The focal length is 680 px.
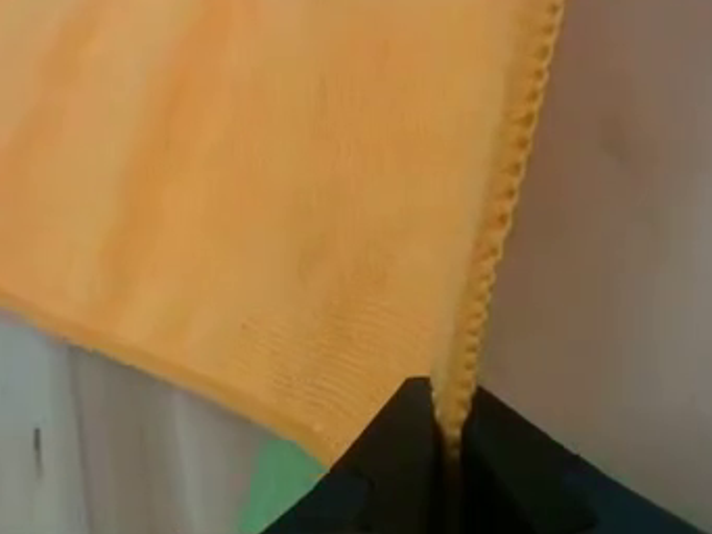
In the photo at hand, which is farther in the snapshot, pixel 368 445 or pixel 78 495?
pixel 78 495

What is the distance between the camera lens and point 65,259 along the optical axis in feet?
0.699

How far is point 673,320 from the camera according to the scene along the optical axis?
0.145m

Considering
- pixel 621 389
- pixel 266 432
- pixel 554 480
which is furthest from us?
pixel 266 432

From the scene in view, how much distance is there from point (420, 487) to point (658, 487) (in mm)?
91

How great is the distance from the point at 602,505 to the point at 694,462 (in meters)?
0.088

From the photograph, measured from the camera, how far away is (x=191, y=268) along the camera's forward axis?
0.632 ft

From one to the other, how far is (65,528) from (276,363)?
8.2cm

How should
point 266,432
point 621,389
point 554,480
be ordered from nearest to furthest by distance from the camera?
point 554,480, point 621,389, point 266,432

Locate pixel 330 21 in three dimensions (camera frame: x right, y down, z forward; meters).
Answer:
(-0.007, -0.070, 0.196)

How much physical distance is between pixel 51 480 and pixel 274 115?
4.93 inches

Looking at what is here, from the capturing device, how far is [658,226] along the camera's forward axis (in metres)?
0.152

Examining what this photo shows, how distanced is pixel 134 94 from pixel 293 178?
7.1cm

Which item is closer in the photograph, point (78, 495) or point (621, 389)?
point (621, 389)

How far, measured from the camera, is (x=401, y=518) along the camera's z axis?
61 mm

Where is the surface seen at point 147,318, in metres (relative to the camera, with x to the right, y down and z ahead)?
(-0.060, 0.015, 0.194)

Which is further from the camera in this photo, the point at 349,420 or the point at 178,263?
the point at 178,263

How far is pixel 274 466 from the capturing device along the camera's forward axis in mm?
171

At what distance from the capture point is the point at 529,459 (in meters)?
0.073

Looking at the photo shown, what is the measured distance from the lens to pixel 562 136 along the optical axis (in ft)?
0.547

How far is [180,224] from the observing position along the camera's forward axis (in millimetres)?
198

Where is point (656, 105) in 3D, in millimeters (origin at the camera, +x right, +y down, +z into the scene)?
(72, -38, 160)

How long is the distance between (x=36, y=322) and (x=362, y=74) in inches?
4.97
